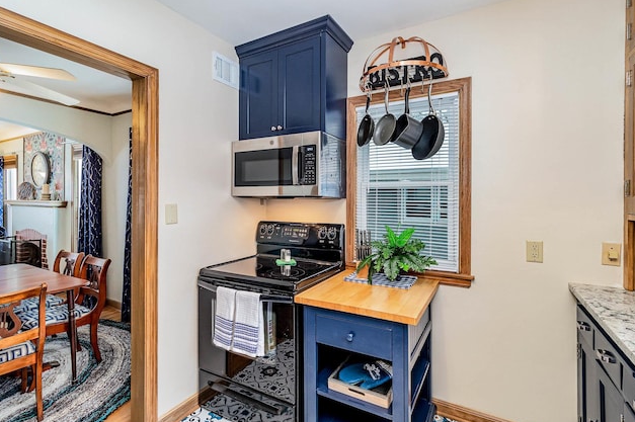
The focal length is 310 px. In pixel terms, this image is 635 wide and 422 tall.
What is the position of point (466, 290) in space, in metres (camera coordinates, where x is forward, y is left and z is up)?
(1.88, -0.89, -0.48)

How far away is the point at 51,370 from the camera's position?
2.43 metres

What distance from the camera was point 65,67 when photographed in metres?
2.59

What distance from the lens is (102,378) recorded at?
2334 mm

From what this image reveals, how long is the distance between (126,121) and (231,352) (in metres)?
3.17

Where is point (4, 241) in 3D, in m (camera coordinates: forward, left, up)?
(4.28, 4.28, -0.42)

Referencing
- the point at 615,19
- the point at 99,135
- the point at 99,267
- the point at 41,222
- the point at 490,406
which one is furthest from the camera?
the point at 41,222

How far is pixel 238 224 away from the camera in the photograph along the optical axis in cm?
238

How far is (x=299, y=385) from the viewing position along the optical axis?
5.35ft

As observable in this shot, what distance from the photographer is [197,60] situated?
2.01 meters

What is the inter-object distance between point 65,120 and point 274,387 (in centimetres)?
367

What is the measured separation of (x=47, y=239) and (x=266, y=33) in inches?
180

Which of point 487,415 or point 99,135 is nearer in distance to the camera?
point 487,415

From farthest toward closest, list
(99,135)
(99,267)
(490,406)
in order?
(99,135) > (99,267) > (490,406)

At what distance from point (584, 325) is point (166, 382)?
86.8 inches

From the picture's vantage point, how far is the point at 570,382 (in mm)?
1635

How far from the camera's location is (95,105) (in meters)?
3.62

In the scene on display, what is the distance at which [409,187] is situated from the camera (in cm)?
208

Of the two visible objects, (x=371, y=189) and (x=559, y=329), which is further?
(x=371, y=189)

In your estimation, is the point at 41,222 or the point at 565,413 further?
the point at 41,222

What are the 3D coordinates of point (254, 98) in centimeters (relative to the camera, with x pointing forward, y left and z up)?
(228, 46, 82)

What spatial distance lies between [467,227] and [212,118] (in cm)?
178

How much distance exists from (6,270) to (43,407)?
1.39m
